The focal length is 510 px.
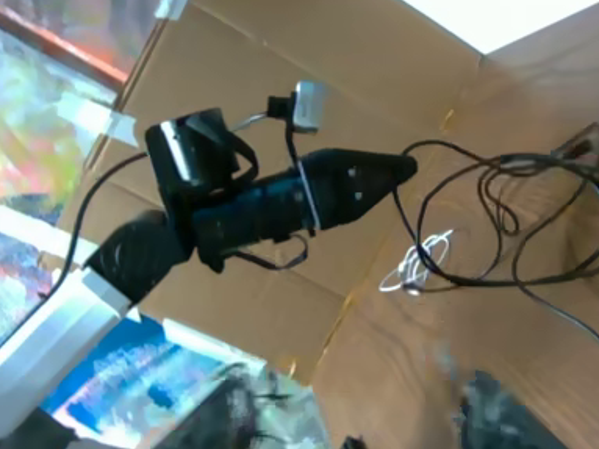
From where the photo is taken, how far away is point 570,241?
511 millimetres

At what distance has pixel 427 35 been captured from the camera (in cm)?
104.5

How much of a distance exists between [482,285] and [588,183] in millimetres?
178

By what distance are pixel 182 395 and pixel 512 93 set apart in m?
0.886

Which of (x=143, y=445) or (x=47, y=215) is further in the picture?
(x=143, y=445)

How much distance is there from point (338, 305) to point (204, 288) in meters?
0.286

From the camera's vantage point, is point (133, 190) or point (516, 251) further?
point (133, 190)

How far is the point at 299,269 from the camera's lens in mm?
1084

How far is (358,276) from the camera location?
1.095 m

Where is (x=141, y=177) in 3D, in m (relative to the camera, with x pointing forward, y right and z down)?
(1.030, -0.307, -0.092)

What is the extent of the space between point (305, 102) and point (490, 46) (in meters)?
0.731

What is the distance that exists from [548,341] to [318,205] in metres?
0.266

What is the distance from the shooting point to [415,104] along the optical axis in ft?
3.466

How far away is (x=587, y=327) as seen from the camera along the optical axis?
0.433m

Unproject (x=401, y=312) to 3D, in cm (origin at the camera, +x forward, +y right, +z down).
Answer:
(82.5, 16.9, 14.5)

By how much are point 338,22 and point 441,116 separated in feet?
0.945

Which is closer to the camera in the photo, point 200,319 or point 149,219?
point 149,219

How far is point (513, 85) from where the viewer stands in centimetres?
84.2

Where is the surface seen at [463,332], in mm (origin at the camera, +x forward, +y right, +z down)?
(619, 207, 136)

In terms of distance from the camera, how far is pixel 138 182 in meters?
1.031

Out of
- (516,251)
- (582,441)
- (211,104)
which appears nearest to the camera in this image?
(582,441)

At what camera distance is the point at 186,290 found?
42.01 inches

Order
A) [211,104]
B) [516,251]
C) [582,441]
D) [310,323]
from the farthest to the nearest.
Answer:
[310,323]
[211,104]
[516,251]
[582,441]
